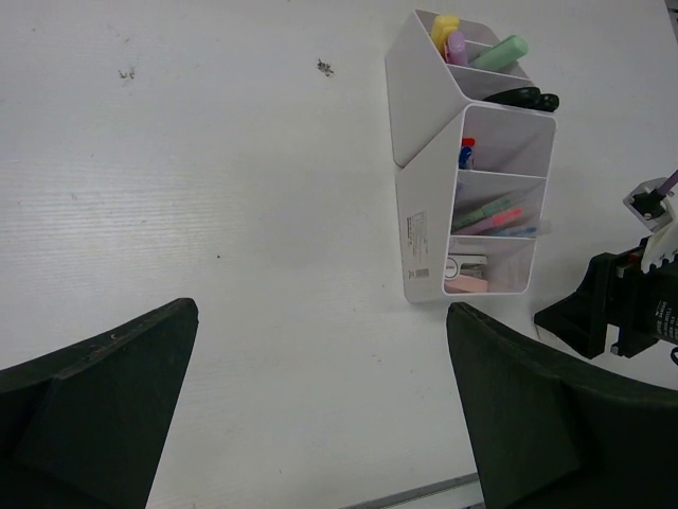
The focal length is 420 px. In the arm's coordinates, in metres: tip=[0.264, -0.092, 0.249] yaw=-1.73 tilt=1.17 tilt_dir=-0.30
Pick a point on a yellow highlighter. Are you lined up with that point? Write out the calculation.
Yellow highlighter: pixel (443, 20)
Where the gripper would land, going straight down: (243, 345)
Error right in the picture ≈ 0.142 m
Error up in the picture ≈ 0.279 m
Picture right, in the arm's axes = (cos(yaw), sin(yaw)) = (cos(-1.73), sin(-1.73)) = (-0.159, -0.987)
Picture up, in the arm's axes = (-sin(yaw), cos(yaw)) = (0.987, -0.159)
Move = error right × picture right + error up × picture up = 0.142 × (-0.159, -0.987) + 0.279 × (0.987, -0.159) = (0.253, -0.185) m
Goal = tip + move = (0.264, -0.092) + (0.253, -0.185) = (0.517, -0.277) m
Distance to move = √(0.253² + (-0.185)²) = 0.313 m
Lined up (within 0.02 m)? 0.313 ≥ 0.02, so no
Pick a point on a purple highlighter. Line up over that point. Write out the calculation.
Purple highlighter: pixel (456, 47)
Where the gripper would land, going straight down: (243, 345)
Error right in the picture ≈ 0.149 m
Error up in the picture ≈ 0.249 m
Picture right, in the arm's axes = (cos(yaw), sin(yaw)) = (cos(-1.73), sin(-1.73)) = (-0.159, -0.987)
Picture up, in the arm's axes = (-sin(yaw), cos(yaw)) = (0.987, -0.159)
Move = error right × picture right + error up × picture up = 0.149 × (-0.159, -0.987) + 0.249 × (0.987, -0.159) = (0.222, -0.187) m
Goal = tip + move = (0.264, -0.092) + (0.222, -0.187) = (0.486, -0.279) m
Distance to move = √(0.222² + (-0.187)²) = 0.290 m
Lined up already (within 0.02 m)? 0.290 ≥ 0.02, so no
